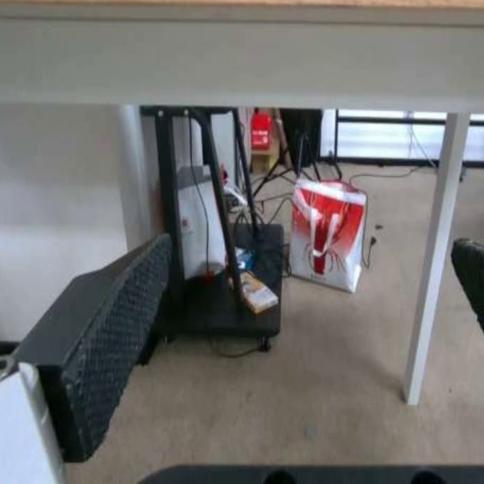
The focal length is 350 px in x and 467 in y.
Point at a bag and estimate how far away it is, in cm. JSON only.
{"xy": [328, 214], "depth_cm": 134.5}
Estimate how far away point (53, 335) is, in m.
0.07
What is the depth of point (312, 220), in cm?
137.0
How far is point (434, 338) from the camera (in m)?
1.18
